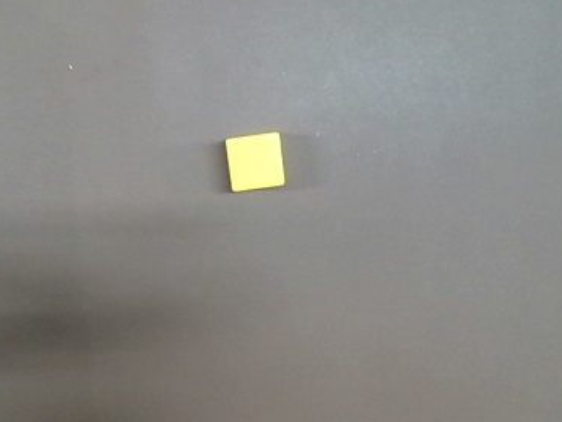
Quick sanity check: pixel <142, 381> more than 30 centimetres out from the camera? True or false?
True

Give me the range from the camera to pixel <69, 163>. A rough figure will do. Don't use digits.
Fifty-nine centimetres

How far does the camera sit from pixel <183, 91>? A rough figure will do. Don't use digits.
Fifty-nine centimetres

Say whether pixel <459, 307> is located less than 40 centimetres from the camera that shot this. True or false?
False

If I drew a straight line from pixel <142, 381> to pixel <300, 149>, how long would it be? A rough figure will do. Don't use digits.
Thirty centimetres

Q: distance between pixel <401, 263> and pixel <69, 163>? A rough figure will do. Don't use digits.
Thirty-five centimetres

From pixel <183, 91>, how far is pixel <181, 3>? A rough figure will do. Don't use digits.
Eight centimetres

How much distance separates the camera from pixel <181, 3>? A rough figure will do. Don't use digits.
Fifty-eight centimetres

